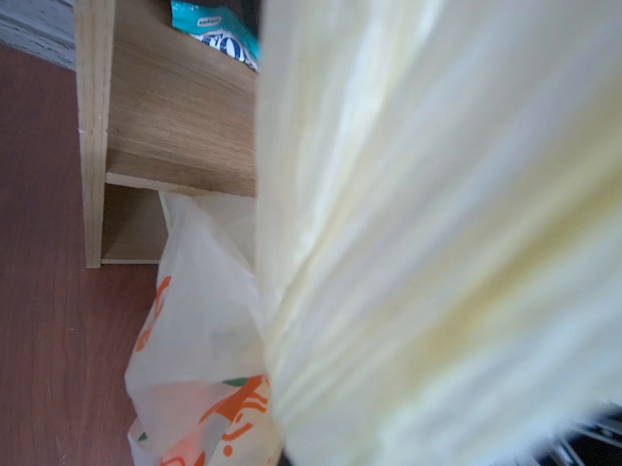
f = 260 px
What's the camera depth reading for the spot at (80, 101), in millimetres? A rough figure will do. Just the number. 127
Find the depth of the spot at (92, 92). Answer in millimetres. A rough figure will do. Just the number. 125
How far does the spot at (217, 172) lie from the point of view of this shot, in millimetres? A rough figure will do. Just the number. 221
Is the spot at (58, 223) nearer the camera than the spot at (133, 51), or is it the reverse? spot at (133, 51)
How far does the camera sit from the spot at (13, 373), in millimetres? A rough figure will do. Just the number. 228
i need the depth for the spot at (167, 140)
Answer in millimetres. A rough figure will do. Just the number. 206
